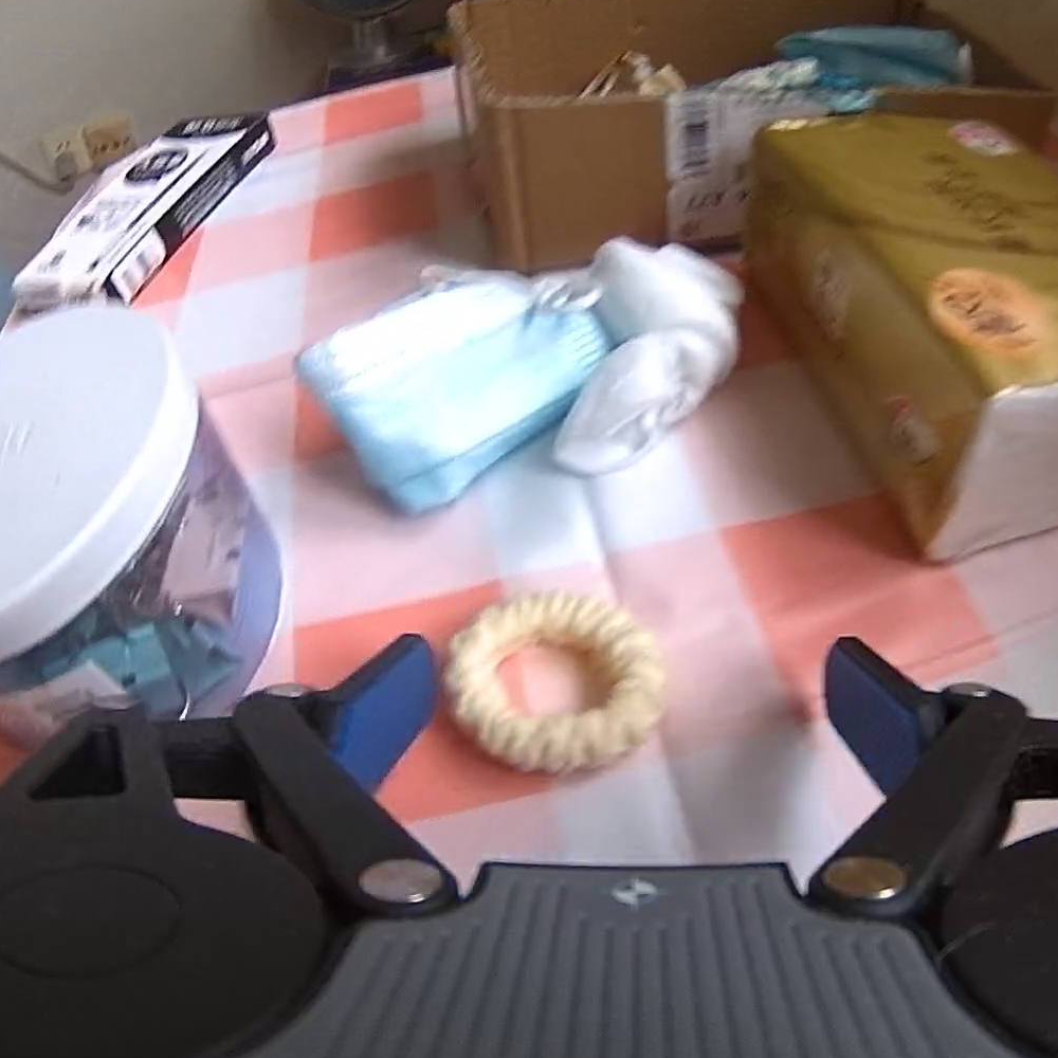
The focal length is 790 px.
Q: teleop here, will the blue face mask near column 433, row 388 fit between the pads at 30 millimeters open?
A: No
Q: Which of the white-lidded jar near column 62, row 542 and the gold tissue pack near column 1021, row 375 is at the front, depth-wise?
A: white-lidded jar
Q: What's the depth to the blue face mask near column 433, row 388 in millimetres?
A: 192
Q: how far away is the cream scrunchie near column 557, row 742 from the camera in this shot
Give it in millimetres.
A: 150
